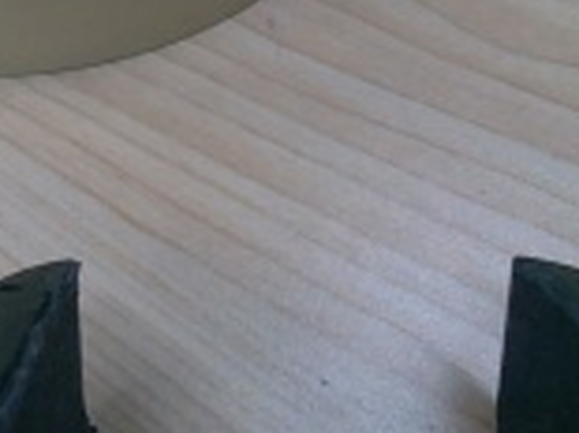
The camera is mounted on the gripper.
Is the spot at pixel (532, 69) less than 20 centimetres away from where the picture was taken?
yes

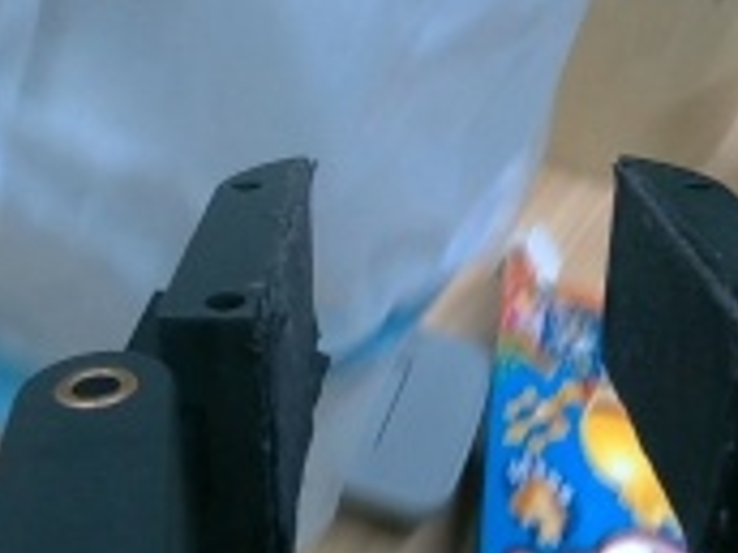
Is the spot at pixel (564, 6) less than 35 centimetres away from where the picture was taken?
yes

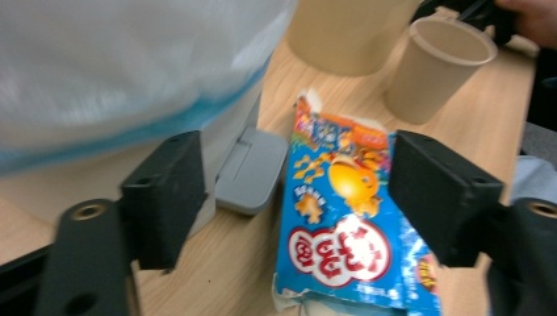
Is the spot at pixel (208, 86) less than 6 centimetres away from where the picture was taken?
no

